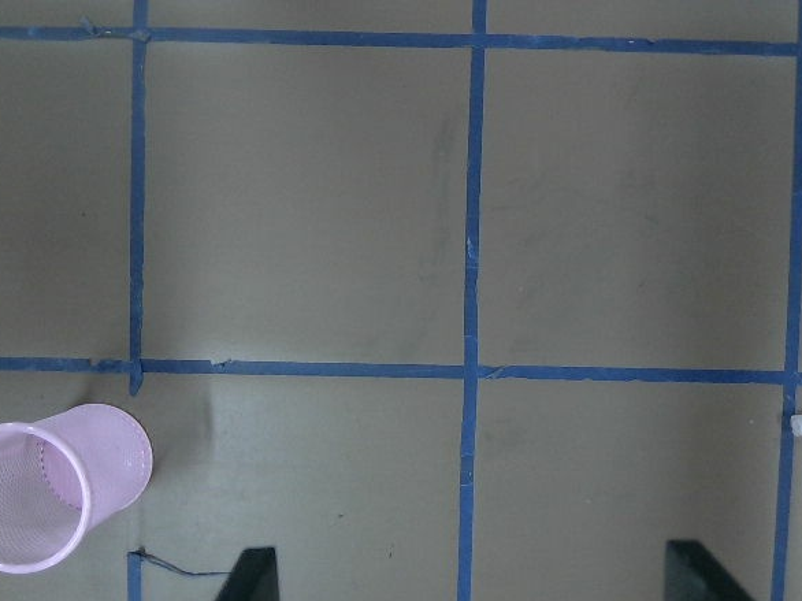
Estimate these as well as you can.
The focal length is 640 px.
Are the gripper fingertips closer than 100cm to the cup at (55,482)? Return JSON. -> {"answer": true}
